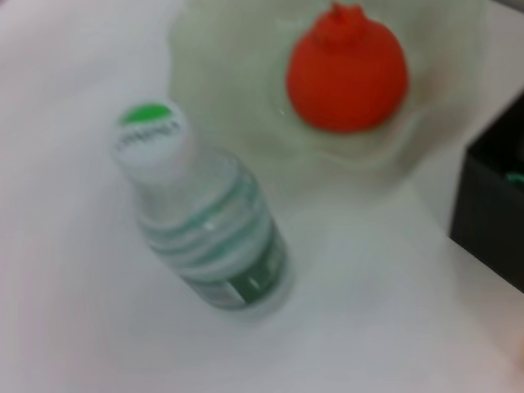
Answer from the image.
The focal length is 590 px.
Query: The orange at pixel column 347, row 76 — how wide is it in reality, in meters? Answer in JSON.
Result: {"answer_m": 0.079}
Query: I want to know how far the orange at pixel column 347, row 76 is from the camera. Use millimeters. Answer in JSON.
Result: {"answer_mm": 369}
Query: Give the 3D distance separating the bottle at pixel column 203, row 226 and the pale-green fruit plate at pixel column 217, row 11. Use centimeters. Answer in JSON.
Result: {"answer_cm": 24.2}
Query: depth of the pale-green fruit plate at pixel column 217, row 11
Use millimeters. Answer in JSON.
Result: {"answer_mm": 455}
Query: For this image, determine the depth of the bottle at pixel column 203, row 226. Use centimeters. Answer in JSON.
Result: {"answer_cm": 26.1}
